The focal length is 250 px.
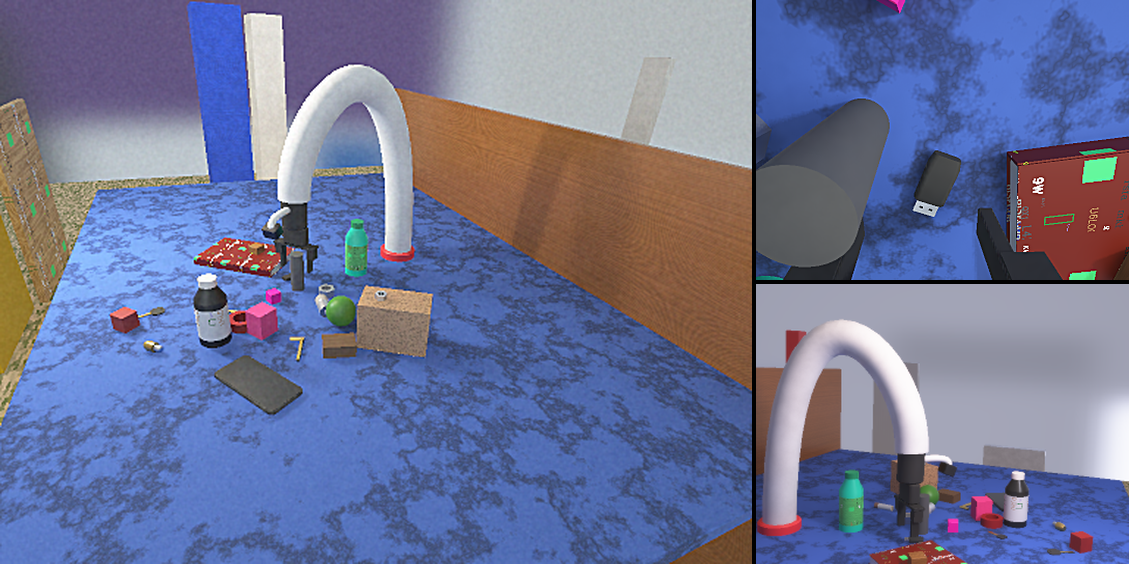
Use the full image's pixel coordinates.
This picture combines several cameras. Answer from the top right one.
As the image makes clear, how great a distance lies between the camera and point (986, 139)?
0.146 m

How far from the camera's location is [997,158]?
151 mm

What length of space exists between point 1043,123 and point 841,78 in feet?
0.371

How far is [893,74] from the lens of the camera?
12.8 centimetres

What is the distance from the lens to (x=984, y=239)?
12.0 centimetres

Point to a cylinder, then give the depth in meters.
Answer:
(814, 189), 0.053 meters

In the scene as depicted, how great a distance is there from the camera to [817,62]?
122 millimetres

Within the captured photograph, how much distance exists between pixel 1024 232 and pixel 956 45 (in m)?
0.111

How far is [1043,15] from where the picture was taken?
5.05 inches

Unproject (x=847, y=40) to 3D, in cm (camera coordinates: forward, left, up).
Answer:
(12.1, 4.7, 4.8)

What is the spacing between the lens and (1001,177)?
155 millimetres

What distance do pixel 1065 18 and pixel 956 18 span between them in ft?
0.174

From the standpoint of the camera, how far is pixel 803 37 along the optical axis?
0.386ft

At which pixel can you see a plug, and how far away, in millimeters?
(936,183), 141 millimeters

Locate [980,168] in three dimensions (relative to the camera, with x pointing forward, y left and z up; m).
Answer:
(0.152, -0.022, -0.018)

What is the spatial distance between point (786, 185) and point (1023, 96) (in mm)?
122

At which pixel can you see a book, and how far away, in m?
(1099,213), 0.149 m
